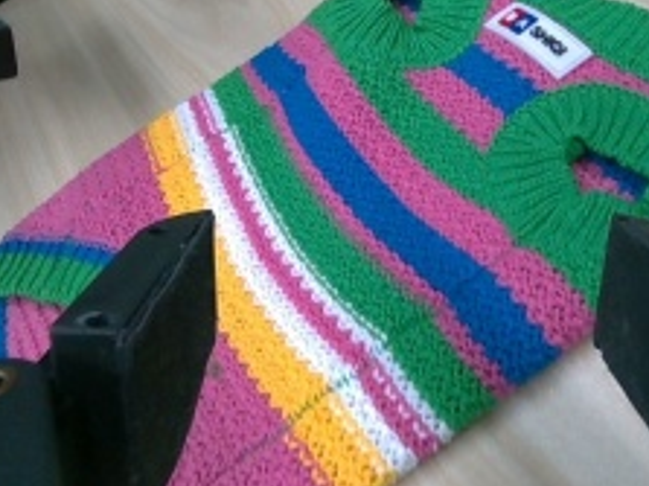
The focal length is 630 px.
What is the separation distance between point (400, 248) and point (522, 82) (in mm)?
68

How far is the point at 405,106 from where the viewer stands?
209 millimetres

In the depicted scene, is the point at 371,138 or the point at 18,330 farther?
the point at 18,330

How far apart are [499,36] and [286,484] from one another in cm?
15.3

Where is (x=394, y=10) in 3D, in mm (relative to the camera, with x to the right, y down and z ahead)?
(25, -83, 221)

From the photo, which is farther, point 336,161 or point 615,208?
point 336,161

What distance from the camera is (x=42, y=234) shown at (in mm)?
238

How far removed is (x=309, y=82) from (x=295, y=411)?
11.4cm

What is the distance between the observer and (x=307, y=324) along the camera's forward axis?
18.3 centimetres

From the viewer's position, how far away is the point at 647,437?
0.147 m

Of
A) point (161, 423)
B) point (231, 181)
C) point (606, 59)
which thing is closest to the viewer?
point (161, 423)

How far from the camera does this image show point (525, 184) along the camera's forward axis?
6.96 inches

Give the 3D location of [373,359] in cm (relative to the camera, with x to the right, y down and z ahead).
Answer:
(1.3, 3.1, 17.0)

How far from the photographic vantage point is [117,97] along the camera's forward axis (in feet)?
0.913

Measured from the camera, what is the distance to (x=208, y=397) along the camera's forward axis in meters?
0.183

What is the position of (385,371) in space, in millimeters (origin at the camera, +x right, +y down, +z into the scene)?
(16, 33, 167)

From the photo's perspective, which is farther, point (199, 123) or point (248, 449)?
point (199, 123)

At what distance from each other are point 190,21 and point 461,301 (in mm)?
194

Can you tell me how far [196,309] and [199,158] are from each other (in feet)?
0.488

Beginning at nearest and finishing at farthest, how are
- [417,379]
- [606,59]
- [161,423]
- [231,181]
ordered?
[161,423] < [417,379] < [606,59] < [231,181]

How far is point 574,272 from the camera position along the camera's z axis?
6.26 inches

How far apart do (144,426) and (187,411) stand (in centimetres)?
1.5

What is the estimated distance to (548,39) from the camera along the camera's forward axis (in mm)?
195
